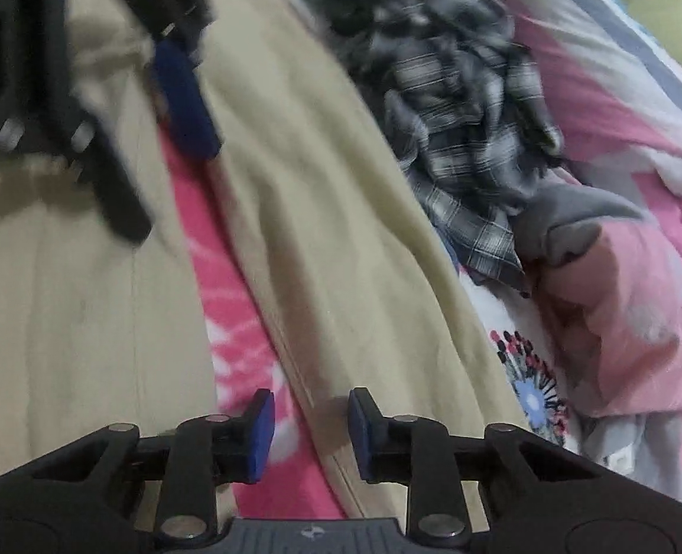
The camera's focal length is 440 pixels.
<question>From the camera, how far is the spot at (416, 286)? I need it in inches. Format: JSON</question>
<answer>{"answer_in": 9.7}</answer>
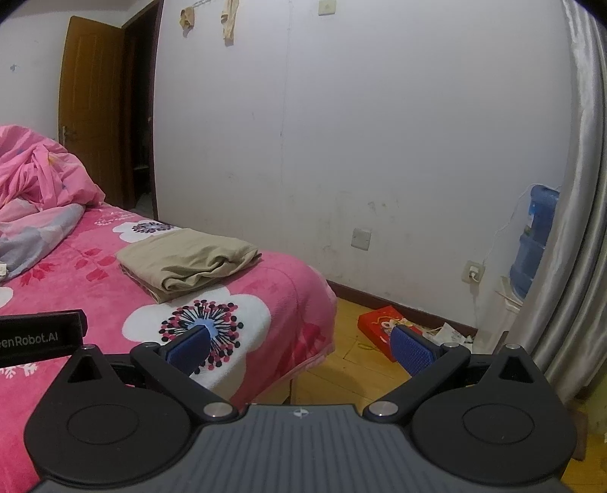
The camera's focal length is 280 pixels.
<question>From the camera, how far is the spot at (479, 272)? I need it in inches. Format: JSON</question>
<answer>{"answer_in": 37.5}</answer>
